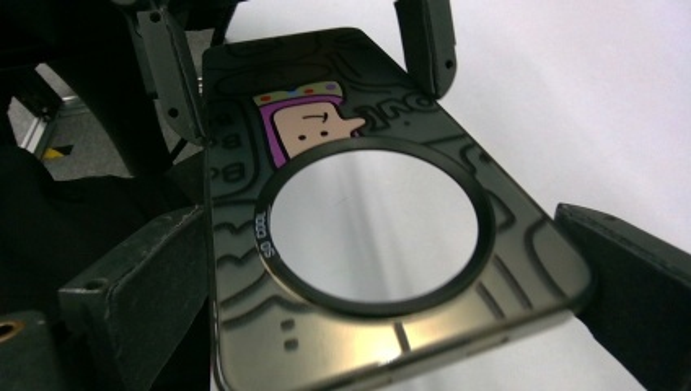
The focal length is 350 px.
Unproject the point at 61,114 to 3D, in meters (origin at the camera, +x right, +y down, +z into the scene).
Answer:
(-1.029, -0.297, 1.275)

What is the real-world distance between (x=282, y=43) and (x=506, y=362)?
0.182 m

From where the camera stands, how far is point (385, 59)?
0.459 feet

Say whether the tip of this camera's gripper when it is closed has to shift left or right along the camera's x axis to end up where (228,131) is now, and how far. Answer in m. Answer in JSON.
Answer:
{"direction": "left", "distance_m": 0.044}

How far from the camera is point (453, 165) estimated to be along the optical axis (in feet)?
0.281

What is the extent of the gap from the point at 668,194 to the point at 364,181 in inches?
9.29

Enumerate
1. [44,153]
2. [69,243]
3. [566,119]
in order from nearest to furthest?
[69,243]
[566,119]
[44,153]

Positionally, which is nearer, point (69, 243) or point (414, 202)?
point (414, 202)

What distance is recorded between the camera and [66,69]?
0.352 metres

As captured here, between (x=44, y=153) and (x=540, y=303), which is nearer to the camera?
(x=540, y=303)

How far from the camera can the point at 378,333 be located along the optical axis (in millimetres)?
57

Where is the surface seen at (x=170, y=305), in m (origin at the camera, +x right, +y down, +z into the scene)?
(-0.041, 0.026, 0.084)

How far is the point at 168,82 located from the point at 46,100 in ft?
5.068

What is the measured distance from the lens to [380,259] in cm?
6.7

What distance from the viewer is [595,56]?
29.6cm

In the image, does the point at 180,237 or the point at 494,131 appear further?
the point at 494,131

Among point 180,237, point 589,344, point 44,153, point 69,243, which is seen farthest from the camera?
point 44,153

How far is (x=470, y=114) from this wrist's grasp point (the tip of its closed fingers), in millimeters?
188

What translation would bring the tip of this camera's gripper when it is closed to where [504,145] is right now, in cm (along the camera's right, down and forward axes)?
(10.3, -4.3, 13.3)

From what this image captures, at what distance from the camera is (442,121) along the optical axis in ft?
0.328

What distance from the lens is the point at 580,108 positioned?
26.3cm

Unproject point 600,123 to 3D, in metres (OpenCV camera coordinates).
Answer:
(0.185, -0.053, 0.253)

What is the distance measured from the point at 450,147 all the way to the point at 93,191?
0.340 metres

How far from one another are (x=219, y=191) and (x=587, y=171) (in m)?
0.235

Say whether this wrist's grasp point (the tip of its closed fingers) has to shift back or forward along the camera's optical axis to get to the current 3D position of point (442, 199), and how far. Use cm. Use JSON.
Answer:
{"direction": "back", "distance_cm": 3.4}

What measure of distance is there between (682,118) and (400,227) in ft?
0.977

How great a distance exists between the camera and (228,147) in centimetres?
9.8
